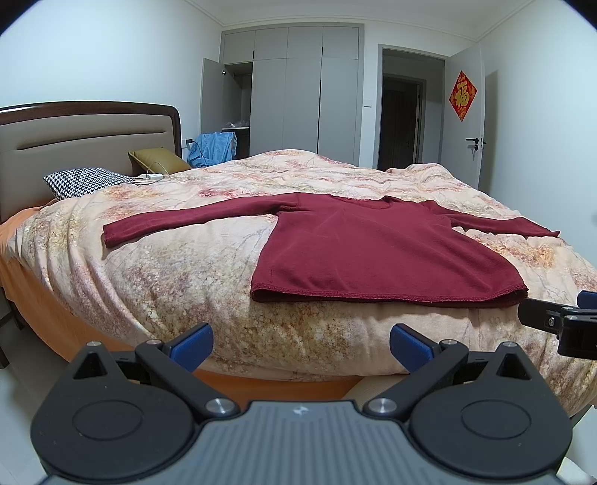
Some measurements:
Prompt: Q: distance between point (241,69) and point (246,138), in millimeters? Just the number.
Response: 1036

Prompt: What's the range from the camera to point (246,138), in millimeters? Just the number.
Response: 3289

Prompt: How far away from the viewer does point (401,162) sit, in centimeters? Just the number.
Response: 441.9

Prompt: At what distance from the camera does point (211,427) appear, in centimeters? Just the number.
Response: 5.3

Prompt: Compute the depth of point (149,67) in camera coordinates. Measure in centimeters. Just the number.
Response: 177.6

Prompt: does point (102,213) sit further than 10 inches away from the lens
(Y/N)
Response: Y.

